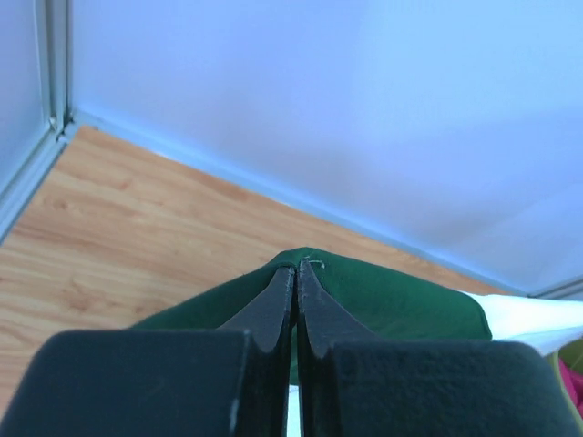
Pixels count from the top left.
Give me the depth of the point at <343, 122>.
approximately 22.3 inches
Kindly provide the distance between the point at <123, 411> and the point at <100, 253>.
approximately 20.5 inches
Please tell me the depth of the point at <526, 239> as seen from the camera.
approximately 30.8 inches
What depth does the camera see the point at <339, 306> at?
approximately 3.8 inches
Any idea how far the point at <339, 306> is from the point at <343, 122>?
approximately 20.0 inches
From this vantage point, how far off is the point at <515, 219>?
approximately 28.6 inches
